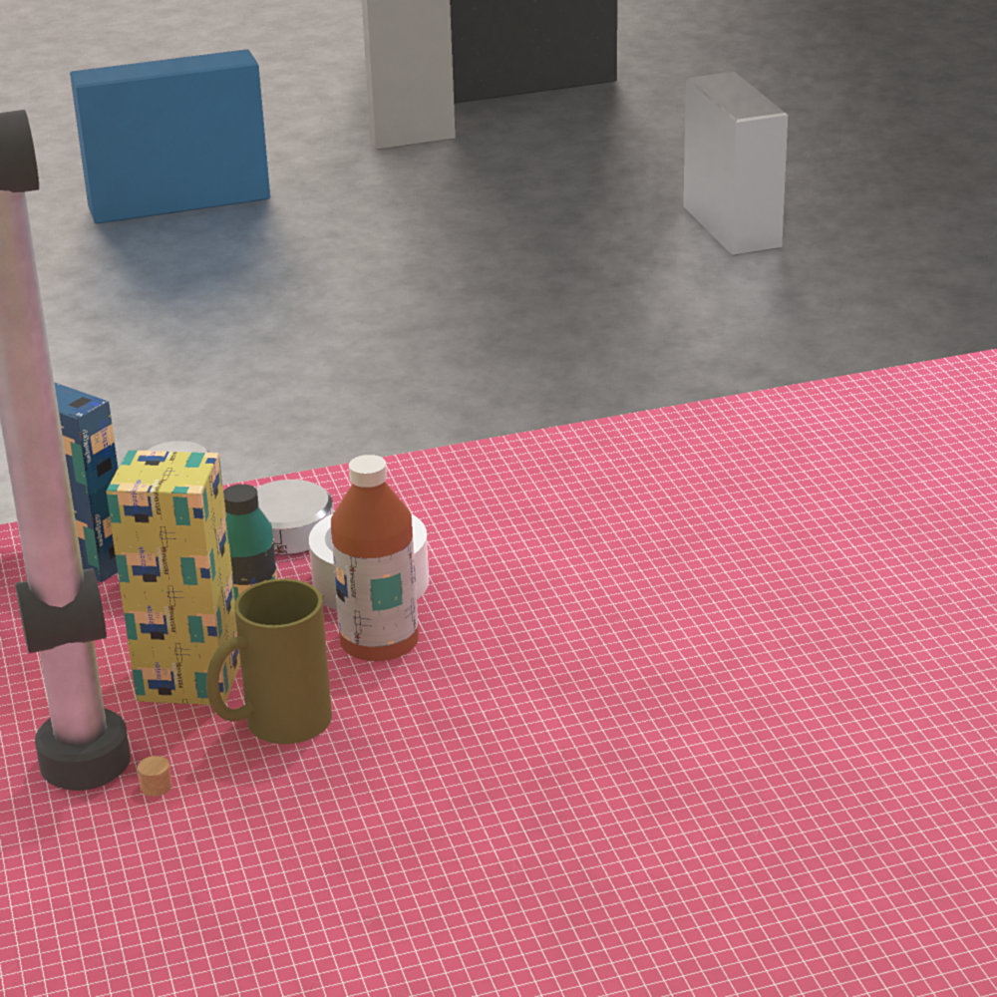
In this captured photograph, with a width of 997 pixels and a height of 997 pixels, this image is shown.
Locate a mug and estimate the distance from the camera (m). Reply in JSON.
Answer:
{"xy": [278, 662], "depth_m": 1.628}

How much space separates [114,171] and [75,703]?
2.65 metres

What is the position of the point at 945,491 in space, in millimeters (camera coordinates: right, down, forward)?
(421, -7, 1975)

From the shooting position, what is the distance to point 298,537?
6.225 feet

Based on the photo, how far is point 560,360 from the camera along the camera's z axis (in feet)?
11.74

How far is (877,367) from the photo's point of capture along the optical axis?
352.4 cm

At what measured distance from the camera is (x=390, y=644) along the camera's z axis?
69.14 inches

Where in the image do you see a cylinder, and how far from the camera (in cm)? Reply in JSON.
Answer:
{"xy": [155, 776], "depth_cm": 160.7}

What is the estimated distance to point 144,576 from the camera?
5.435ft

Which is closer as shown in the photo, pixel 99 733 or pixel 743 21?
pixel 99 733

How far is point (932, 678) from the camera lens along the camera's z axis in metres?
1.72

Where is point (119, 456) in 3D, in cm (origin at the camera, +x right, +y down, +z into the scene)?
(-60.2, -6.7, 333.5)

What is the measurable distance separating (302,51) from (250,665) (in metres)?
3.57

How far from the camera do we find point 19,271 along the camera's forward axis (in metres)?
1.42

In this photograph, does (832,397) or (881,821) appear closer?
(881,821)

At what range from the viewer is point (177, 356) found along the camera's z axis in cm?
363.0

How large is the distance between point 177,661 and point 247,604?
0.09 metres

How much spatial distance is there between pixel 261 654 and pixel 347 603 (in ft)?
0.44

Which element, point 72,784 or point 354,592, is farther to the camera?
point 354,592
